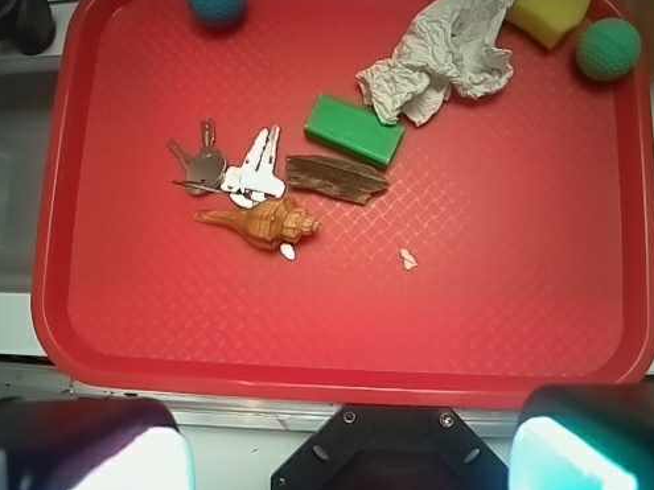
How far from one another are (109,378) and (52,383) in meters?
0.059

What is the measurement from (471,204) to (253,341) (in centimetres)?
17.0

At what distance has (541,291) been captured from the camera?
27.7cm

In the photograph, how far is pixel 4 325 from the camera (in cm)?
30.3

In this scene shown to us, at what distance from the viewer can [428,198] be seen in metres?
0.291

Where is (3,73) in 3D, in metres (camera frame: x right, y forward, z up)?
(-0.258, 0.334, 0.138)

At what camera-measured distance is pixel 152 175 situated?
12.07 inches

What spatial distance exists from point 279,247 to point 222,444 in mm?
136

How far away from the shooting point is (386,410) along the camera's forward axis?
0.846 feet

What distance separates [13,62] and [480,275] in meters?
0.390

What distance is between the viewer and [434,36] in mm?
282

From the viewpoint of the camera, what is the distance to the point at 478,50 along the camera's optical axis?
0.963 ft

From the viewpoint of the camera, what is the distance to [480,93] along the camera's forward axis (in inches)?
11.48

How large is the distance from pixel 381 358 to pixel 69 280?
220mm

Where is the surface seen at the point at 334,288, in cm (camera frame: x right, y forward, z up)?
(0.5, 28.5, -2.8)

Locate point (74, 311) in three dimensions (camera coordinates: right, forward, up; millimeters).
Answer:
(-174, 293, -45)

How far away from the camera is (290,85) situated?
31.2 cm

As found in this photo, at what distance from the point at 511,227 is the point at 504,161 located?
1.79 inches
